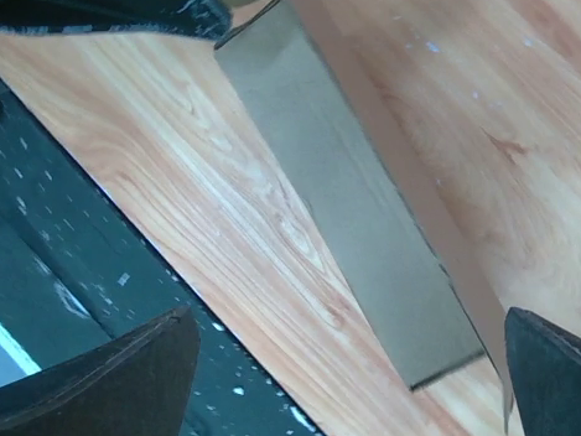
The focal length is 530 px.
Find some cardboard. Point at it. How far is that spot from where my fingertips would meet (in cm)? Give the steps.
Where the fingertips would meet: pixel (332, 320), depth ≈ 14.9 cm
Cardboard: pixel (331, 131), depth ≈ 21.4 cm
Forward = object depth − fingertip depth = 21.4 − 14.9 = 6.5 cm
Right of the fingertips ≈ -0.3 cm
Down from the fingertips ≈ -6.8 cm
Total distance = √(forward² + right² + down²) = √(6.5² + (-0.3)² + (-6.8)²) = 9.4 cm
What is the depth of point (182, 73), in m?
0.33
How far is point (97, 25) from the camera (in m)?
0.18
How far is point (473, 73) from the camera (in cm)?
30.8
